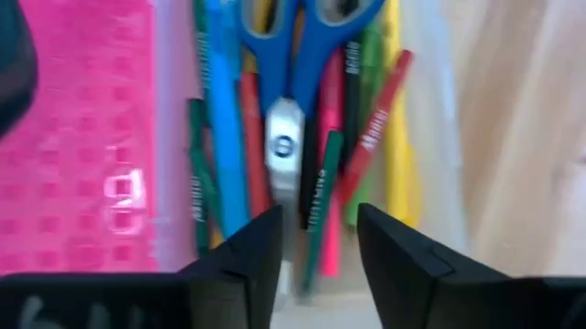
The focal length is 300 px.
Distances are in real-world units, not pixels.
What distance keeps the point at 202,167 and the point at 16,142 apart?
102 millimetres

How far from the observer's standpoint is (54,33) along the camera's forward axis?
15.9cm

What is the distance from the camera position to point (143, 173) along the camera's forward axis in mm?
155

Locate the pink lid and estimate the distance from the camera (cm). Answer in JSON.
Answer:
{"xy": [79, 137], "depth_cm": 15.4}

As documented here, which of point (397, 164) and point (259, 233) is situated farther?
point (397, 164)

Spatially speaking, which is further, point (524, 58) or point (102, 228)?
point (524, 58)

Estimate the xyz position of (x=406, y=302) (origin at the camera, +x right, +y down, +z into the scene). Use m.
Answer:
(0.027, 0.032, 0.070)

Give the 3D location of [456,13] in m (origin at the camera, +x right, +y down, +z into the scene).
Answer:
(0.098, -0.094, 0.179)

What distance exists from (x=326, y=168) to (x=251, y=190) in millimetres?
38

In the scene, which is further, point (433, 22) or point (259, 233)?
point (433, 22)

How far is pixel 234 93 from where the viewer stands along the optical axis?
145 millimetres

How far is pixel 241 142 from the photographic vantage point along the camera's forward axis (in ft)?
0.461

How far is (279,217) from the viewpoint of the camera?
9.5 centimetres

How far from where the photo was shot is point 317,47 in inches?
5.60

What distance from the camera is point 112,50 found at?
160mm

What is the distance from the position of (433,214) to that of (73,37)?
0.723 feet

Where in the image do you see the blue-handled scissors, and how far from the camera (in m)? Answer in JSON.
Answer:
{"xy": [309, 66], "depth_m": 0.143}

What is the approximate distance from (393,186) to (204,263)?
0.379ft

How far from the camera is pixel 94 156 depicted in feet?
0.504
